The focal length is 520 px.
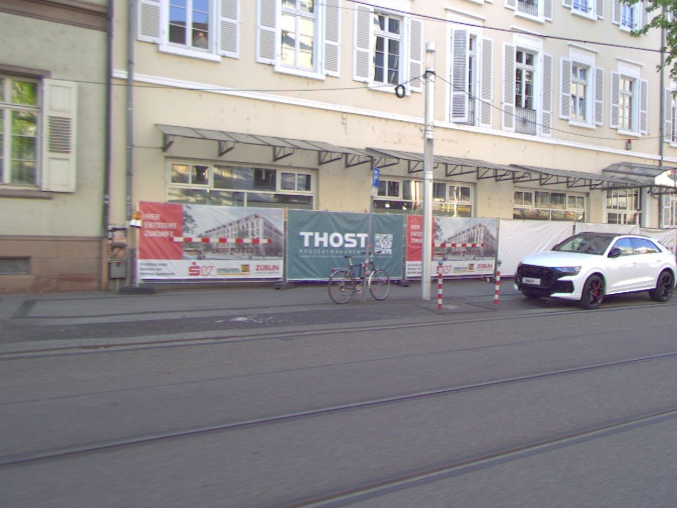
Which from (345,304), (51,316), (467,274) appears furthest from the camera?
(467,274)

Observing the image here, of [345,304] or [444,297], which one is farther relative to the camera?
[444,297]

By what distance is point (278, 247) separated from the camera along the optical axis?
13585 millimetres

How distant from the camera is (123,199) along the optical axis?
12452 millimetres

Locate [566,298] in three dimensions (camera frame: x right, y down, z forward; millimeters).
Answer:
(5618, 1065, 12219)

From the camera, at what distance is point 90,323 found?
28.2 feet

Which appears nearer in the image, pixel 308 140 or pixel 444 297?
pixel 444 297

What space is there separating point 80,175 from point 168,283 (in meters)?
3.00

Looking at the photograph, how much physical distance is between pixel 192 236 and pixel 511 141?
11.1 meters

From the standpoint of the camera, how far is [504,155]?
17.3m

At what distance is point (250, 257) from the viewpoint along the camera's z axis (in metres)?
13.3

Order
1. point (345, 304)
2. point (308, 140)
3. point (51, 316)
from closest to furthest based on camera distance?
point (51, 316) → point (345, 304) → point (308, 140)

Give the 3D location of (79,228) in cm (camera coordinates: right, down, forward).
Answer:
(-574, -58, 1229)

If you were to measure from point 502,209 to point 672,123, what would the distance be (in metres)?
10.9

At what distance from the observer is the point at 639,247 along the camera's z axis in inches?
492

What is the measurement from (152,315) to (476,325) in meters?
5.54

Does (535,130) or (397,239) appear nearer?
(397,239)

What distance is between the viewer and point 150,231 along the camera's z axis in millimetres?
12442

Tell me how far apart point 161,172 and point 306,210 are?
361 centimetres

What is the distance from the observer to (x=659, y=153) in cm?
2077

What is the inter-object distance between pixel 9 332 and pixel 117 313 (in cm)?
177

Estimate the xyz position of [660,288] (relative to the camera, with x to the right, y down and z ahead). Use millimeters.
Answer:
(8581, 894, 12927)

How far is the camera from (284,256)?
44.6ft
